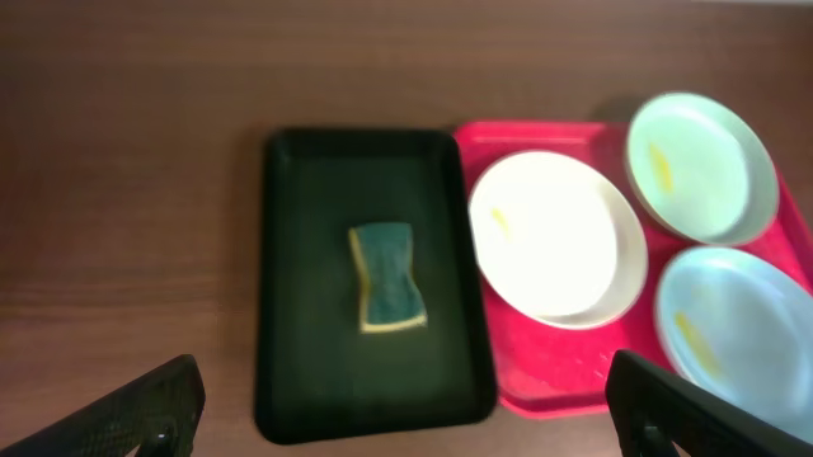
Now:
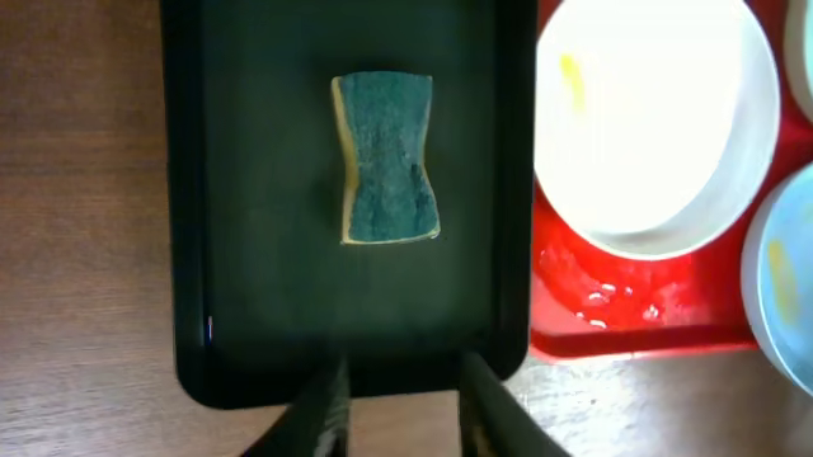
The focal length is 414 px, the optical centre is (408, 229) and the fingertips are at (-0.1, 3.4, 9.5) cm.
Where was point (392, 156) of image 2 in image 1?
[389, 270]
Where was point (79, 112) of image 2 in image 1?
[201, 263]
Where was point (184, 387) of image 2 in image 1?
[260, 430]
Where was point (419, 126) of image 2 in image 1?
[404, 251]
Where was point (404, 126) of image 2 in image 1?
[395, 252]
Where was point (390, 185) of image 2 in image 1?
[390, 288]
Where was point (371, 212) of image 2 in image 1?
[379, 305]
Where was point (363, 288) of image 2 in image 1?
[378, 362]
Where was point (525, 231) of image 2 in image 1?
[477, 304]
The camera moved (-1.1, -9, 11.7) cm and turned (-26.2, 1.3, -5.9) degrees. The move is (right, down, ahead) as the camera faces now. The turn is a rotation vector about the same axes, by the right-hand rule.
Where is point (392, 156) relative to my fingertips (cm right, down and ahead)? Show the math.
Same point in image 1: (389, 270)
Lens distortion: small
Corrected for the turn = (389, 270) rotated by (26.2, -1.3, 5.9) degrees = (384, 71)
Disparity in y = 71 - 156 = -85 px
Pixels from centre = 71 - 229 = -158 px
Depth = (focal length * move down - pixels from centre * move ahead) / disparity = (414 * (-9) - (-158) * 11.7) / (-85) = (-3726 - (-1848.6)) / (-85) = -1877.4 / (-85) = 22.1 cm
Right of the camera = (x - centre x) * depth / focal length = (392 - 408) * 22.1 / 414 = -0.9 cm
Down from the camera = (y - centre y) * depth / focal length = (156 - 229) * 22.1 / 414 = -3.9 cm
Offset = (right, down, depth) - fingertips = (-0.9, -3.9, 22.1) - (-0.1, 3.4, 9.5) = (-0.8, -7.3, 12.6) cm
Is that point where the fingertips would close? no
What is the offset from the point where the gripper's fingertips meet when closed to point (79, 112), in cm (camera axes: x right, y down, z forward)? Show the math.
Same point in image 1: (201, 263)
Lens distortion: small
Corrected for the turn = (201, 263) rotated by (26.2, -1.3, 5.9) degrees = (179, 40)
Disparity in x = 179 - 79 = 100 px
Pixels from centre = 179 - 408 = -229 px
Depth = (focal length * move right - pixels from centre * move ahead) / disparity = (414 * (-1.1) - (-229) * 11.7) / 100 = (-455.4 - (-2679.3)) / 100 = 2223.9 / 100 = 22.2 cm
Right of the camera: about -17.9 cm
Down from the camera: about -6.4 cm
Offset = (right, down, depth) - fingertips = (-17.9, -6.4, 22.2) - (-0.1, 3.4, 9.5) = (-17.8, -9.8, 12.7) cm
Is that point where the fingertips would close? no
